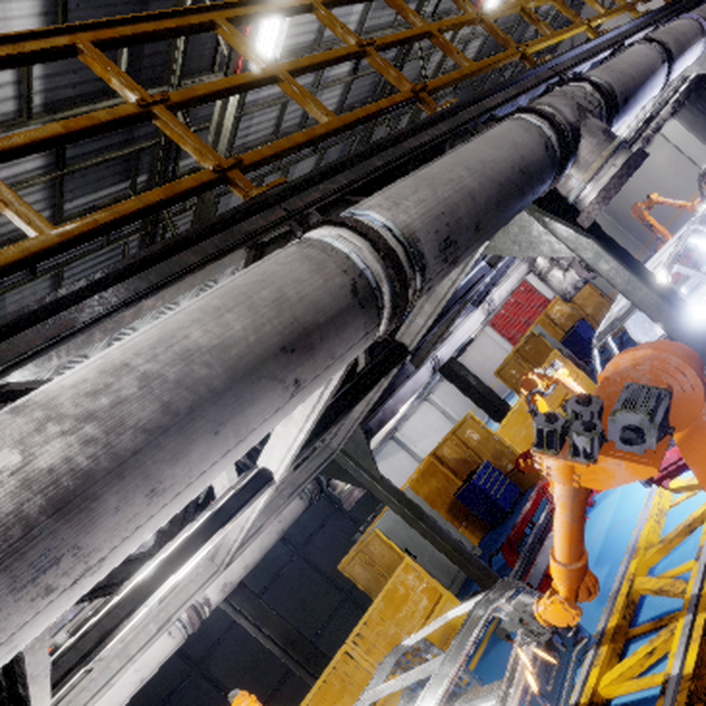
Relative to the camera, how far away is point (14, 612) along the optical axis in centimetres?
135

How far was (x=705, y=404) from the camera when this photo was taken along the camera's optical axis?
7.73ft

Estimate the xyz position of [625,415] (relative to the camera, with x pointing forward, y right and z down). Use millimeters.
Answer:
(2200, 1019, 240)

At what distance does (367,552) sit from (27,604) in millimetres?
10625

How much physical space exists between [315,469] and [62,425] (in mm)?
5682

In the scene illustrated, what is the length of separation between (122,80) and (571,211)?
114 inches

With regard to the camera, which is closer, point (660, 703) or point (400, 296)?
point (400, 296)

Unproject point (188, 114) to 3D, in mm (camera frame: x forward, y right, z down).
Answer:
(11095, -2637, -3800)

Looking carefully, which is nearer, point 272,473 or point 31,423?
point 31,423

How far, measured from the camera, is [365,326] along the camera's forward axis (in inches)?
91.6

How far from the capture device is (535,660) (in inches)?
133

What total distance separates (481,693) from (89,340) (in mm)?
3902

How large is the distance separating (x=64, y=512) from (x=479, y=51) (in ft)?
71.9

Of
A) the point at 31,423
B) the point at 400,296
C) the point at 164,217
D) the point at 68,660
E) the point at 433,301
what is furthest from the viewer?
the point at 164,217

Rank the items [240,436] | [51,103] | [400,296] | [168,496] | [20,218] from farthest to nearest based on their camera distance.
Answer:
[51,103]
[20,218]
[400,296]
[240,436]
[168,496]

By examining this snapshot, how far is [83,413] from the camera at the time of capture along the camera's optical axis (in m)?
1.58

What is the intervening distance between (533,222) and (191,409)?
3.59 metres

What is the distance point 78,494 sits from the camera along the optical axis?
4.83 feet

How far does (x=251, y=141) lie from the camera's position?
43.9 ft

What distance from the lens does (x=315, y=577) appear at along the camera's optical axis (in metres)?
16.8

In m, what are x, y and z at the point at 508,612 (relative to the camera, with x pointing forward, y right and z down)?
(3.61, 0.98, 1.63)

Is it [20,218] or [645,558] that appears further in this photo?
[645,558]

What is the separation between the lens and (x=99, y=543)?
150cm
